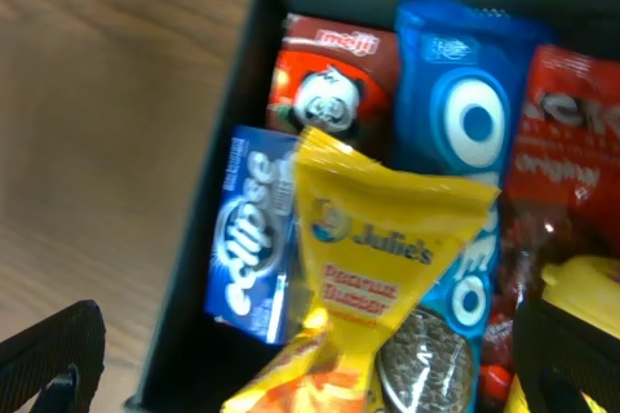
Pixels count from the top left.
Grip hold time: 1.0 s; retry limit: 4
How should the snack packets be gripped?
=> Gently, to avoid crushing the contents.
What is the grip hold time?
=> 1.0 s
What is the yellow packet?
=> It is a Julie's peanut butter snack packet.
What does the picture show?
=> A dark box on a wooden surface holds assorted packaged snacks, with black gripper fingers at the edges of the view.
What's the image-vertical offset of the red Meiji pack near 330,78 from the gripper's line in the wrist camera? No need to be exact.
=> up: 4 centimetres
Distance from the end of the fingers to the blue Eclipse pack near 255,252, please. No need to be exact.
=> approximately 6 centimetres
